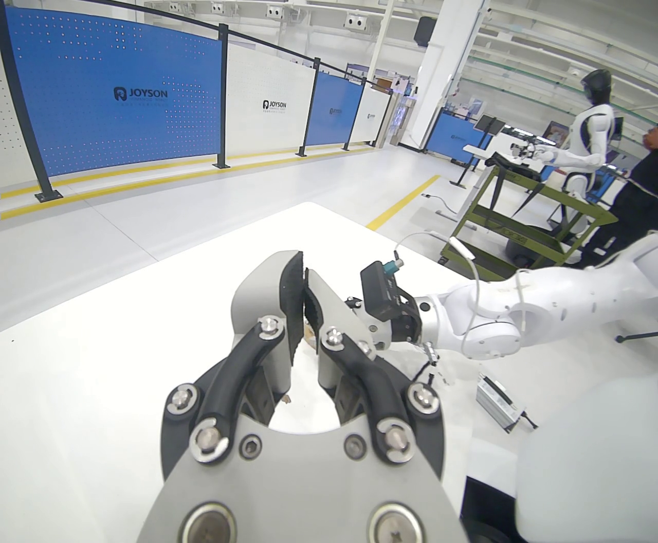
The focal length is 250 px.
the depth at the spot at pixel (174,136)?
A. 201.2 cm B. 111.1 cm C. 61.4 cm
A.
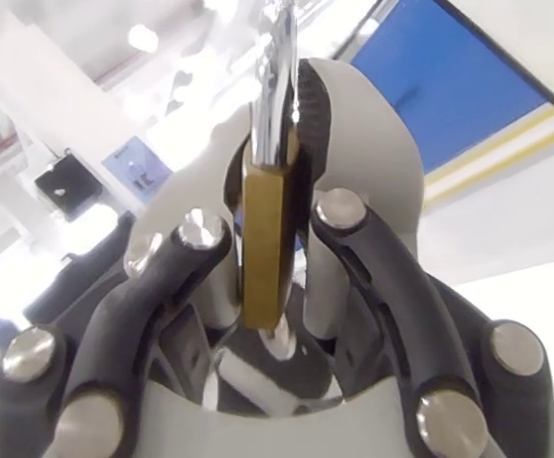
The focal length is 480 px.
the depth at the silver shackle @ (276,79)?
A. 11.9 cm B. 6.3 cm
A.
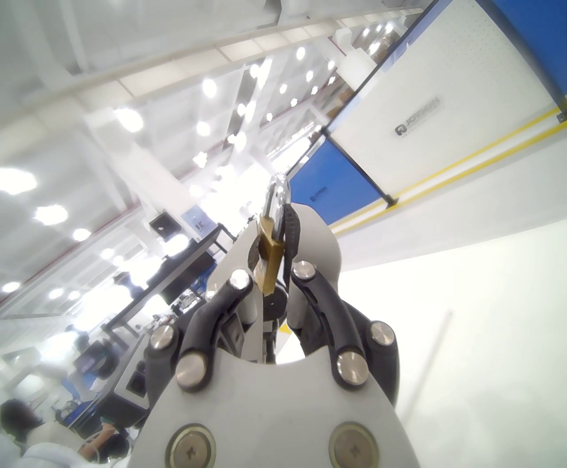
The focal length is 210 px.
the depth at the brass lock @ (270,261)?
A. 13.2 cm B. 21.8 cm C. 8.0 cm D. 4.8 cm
A.
